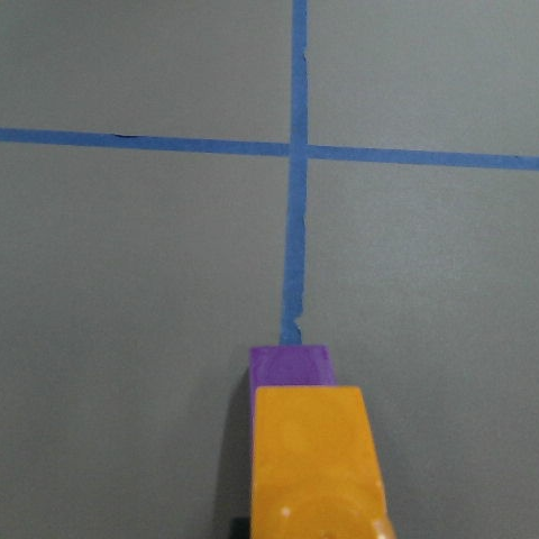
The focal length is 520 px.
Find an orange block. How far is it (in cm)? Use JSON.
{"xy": [317, 485], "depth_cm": 14.1}
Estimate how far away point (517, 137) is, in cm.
29.5
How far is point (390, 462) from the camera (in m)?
0.201
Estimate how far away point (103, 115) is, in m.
0.296
